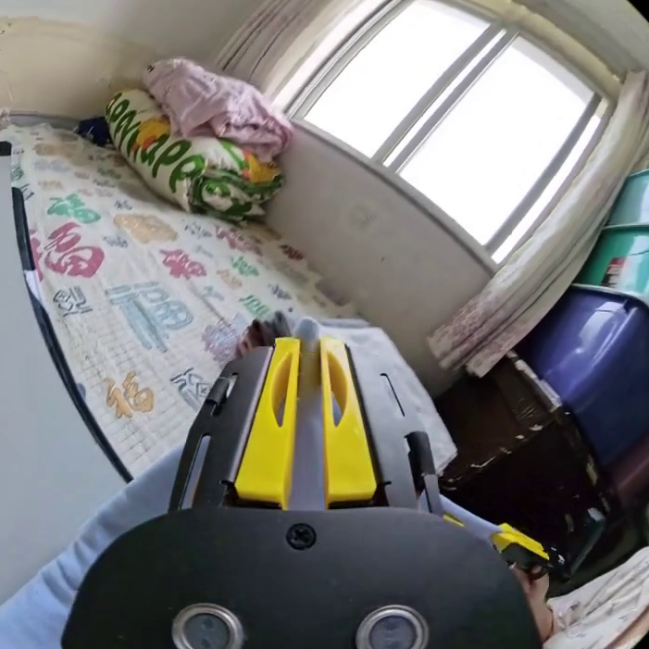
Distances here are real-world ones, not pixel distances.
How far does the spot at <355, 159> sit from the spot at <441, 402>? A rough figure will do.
~1.37m
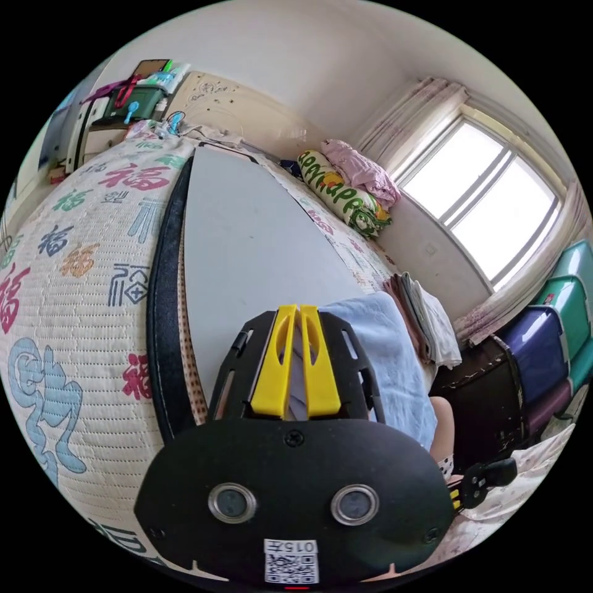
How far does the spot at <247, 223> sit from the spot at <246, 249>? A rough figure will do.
~0.13m
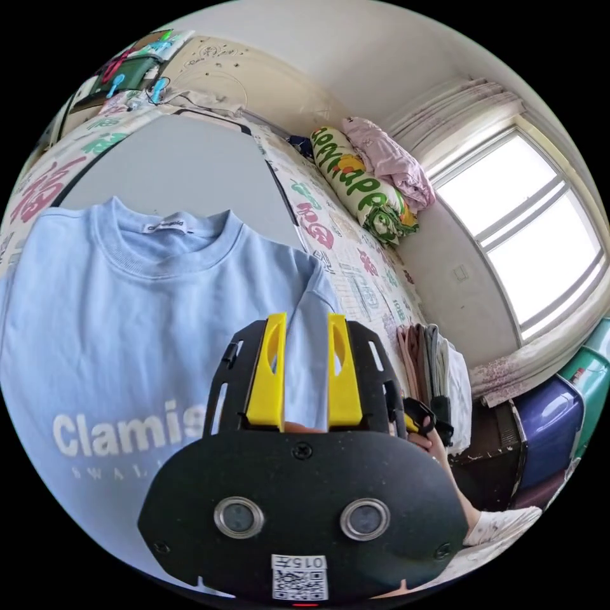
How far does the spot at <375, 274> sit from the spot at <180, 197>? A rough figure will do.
~0.78m
